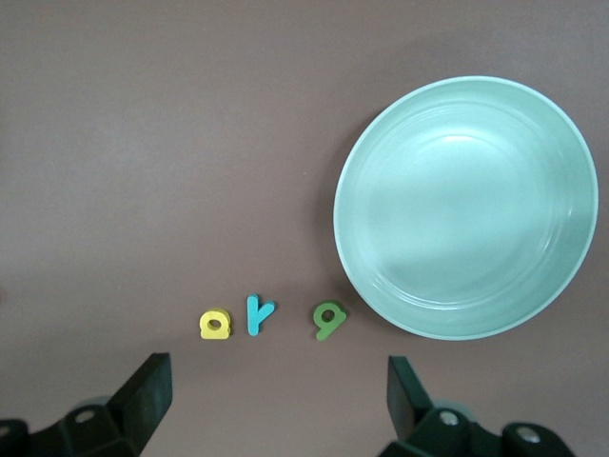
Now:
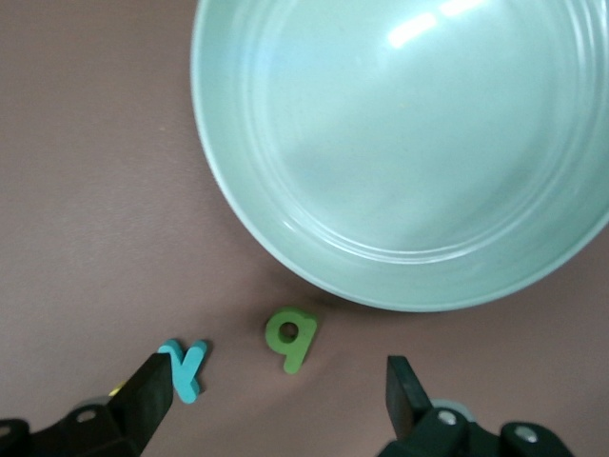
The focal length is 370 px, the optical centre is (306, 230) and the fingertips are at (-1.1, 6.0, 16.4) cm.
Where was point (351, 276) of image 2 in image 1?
[379, 299]
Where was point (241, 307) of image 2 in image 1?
[305, 290]
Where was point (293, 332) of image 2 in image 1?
[329, 316]
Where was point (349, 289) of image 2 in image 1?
[377, 306]
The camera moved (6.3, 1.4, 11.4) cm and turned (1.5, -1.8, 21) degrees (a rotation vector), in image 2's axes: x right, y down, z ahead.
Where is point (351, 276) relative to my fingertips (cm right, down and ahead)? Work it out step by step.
Same point in image 1: (379, 299)
Lens distortion: small
Corrected for the turn = (379, 299) rotated by (-1.5, 1.8, -21) degrees = (413, 276)
Parallax in x = 413 - 351 = 62 px
Pixels from centre = 413 - 306 = 107 px
Depth = (focal length * move right - pixels from centre * move ahead) / parallax = (370 * 6.3 - 107 * 11.4) / 62 = (2331 - 1219.8) / 62 = 1111.2 / 62 = 17.9 cm
Right of the camera = (x - centre x) * depth / focal length = (351 - 306) * 17.9 / 370 = 2.2 cm
Down from the camera = (y - centre y) * depth / focal length = (276 - 230) * 17.9 / 370 = 2.2 cm
From the fingertips = (right, down, depth) - fingertips = (2.2, 2.2, 17.9) - (-1.1, 6.0, 16.4) = (3.3, -3.8, 1.5) cm
Between the fingers? no
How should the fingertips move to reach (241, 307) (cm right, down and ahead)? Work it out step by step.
Same point in image 1: (305, 290)
Lens distortion: small
Corrected for the turn = (305, 290) rotated by (-1.5, 1.8, -21) degrees = (340, 294)
Parallax in x = 340 - 241 = 99 px
Pixels from centre = 340 - 306 = 34 px
Depth = (focal length * move right - pixels from centre * move ahead) / parallax = (370 * 6.3 - 34 * 11.4) / 99 = (2331 - 387.6) / 99 = 1943.4 / 99 = 19.6 cm
Right of the camera = (x - centre x) * depth / focal length = (241 - 306) * 19.6 / 370 = -3.4 cm
Down from the camera = (y - centre y) * depth / focal length = (307 - 230) * 19.6 / 370 = 4.1 cm
From the fingertips = (right, down, depth) - fingertips = (-3.4, 4.1, 19.6) - (-1.1, 6.0, 16.4) = (-2.3, -1.9, 3.2) cm
Between the fingers? no
